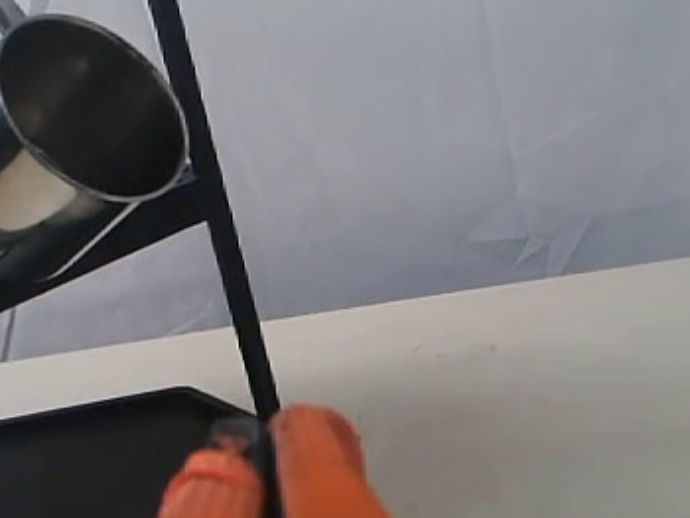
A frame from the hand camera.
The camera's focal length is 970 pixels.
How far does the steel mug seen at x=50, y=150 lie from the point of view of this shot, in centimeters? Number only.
34.4
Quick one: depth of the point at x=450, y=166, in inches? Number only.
28.4
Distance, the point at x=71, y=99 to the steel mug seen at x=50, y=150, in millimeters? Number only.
23
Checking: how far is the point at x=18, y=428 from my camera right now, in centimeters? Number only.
62.6
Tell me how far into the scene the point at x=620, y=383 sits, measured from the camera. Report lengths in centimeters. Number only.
55.9
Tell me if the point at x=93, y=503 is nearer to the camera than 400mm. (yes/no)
No
